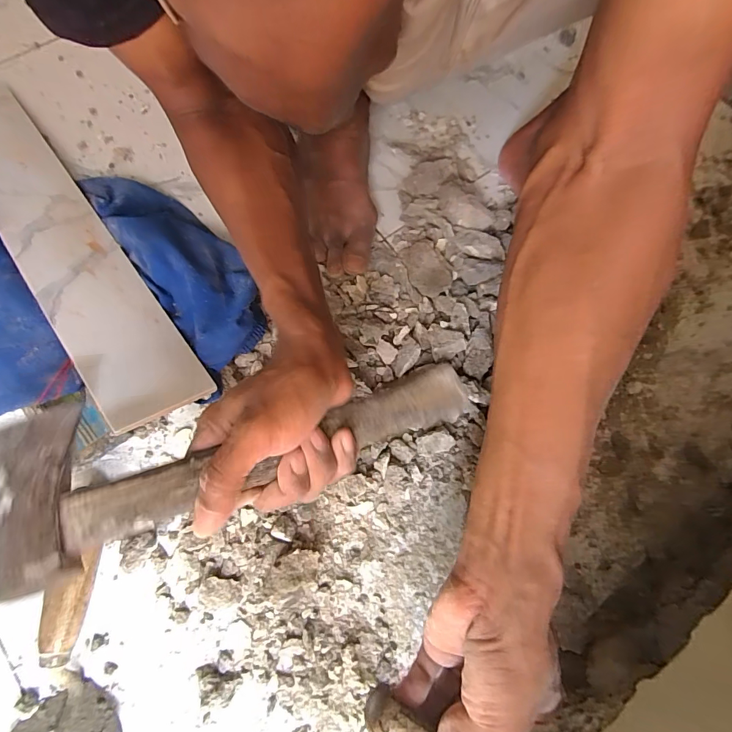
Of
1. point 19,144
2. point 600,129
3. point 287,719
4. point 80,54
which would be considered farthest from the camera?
point 80,54

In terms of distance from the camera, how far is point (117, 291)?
0.383m

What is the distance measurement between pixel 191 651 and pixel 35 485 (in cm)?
20.3

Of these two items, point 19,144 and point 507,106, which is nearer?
point 19,144

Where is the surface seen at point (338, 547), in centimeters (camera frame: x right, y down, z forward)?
(-2.6, 16.1, 35.8)

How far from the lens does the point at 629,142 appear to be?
0.702 feet

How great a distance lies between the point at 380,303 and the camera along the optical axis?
17.14 inches

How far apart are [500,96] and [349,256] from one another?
0.331m

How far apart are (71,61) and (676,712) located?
2.776 feet

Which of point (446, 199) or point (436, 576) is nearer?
point (436, 576)

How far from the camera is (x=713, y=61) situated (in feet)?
0.631

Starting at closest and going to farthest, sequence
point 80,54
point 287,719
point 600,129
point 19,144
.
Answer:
point 600,129 < point 287,719 < point 19,144 < point 80,54

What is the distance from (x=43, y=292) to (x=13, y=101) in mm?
306

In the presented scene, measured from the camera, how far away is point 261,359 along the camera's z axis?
1.325 ft

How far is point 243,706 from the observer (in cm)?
30.9

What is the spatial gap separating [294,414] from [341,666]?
0.238m

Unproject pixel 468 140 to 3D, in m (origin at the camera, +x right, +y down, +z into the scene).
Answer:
(0.124, -0.276, 0.534)

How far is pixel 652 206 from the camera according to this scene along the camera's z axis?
0.711ft

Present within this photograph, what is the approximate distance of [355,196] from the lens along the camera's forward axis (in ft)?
1.473

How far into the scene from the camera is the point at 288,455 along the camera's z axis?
0.778 feet

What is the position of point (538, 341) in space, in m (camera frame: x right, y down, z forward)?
(0.091, -0.012, 0.231)

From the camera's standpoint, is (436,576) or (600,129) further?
(436,576)

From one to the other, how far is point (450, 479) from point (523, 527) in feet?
0.546
